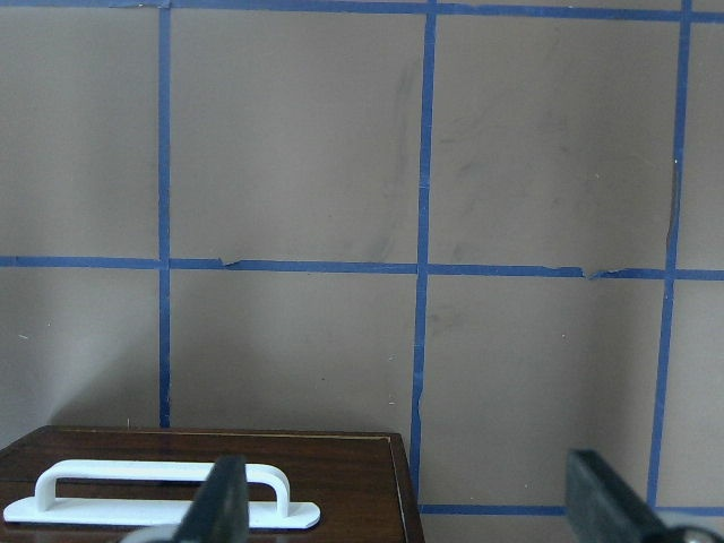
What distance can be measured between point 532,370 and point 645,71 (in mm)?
301

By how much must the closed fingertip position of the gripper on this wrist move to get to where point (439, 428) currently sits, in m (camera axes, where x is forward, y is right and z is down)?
(0.353, 0.059, 0.097)

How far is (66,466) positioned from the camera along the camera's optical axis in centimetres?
34.5

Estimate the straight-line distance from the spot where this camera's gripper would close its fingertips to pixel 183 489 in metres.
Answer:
0.294

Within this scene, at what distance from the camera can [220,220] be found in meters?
0.493

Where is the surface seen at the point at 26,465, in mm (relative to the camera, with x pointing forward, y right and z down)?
(422, -278, 160)

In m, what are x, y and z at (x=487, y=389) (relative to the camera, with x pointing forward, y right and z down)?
(0.510, 0.116, 0.119)

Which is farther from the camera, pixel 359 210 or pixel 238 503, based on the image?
pixel 359 210

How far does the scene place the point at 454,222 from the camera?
1.629 ft

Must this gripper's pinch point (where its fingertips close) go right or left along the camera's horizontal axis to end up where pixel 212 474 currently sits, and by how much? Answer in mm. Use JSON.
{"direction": "left", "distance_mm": 50}

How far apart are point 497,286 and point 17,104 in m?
0.481

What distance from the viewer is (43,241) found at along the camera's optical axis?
49.3cm

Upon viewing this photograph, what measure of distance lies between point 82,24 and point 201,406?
1.226 ft

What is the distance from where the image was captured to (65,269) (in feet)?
1.625

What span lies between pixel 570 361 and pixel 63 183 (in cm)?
51.2

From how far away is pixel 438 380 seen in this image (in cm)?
50.9

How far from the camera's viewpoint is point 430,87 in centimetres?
48.6

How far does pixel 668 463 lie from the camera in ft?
1.705

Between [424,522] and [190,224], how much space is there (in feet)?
1.216

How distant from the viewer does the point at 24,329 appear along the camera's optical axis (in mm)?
499

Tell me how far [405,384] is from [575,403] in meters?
0.168

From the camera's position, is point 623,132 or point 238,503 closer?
point 238,503

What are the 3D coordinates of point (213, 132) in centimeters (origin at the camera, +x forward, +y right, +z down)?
(48.7, -14.4, -12.6)

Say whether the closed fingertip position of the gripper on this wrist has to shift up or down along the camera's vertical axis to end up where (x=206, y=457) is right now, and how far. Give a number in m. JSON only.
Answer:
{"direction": "down", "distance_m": 0.102}
